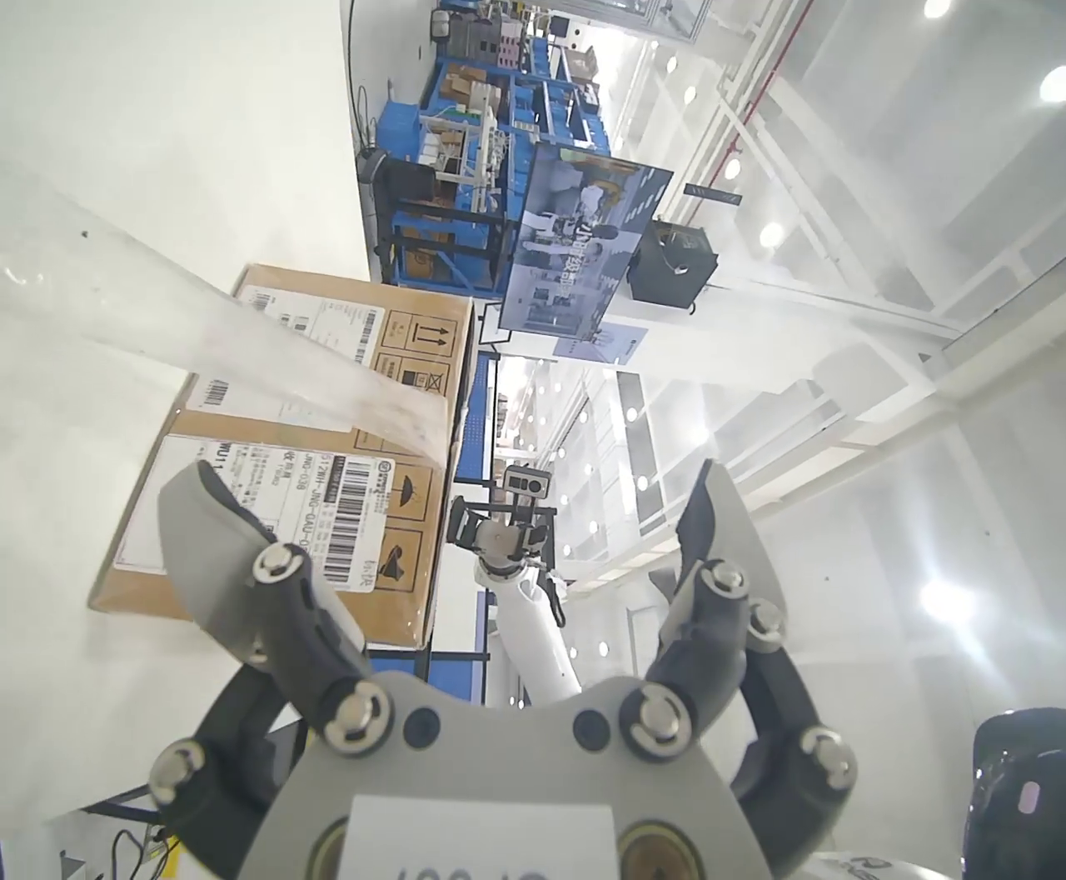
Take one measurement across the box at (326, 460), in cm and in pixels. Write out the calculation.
Physical span ≈ 16.3 cm
Opposite edges: (161, 433), (449, 481)
Apparent span = √((449 − 161)² + (481 − 433)²) = 292 px
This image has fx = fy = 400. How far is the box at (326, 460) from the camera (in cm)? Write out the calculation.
Depth = focal length × physical span ÷ apparent span = 400 × 16.3 ÷ 292 = 22.3 cm
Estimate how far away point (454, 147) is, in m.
3.221
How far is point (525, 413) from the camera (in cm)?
523.4
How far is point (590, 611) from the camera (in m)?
5.842
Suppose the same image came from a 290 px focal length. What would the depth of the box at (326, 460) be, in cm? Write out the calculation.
Depth = focal length × physical span ÷ apparent span = 290 × 16.3 ÷ 292 = 16.2 cm
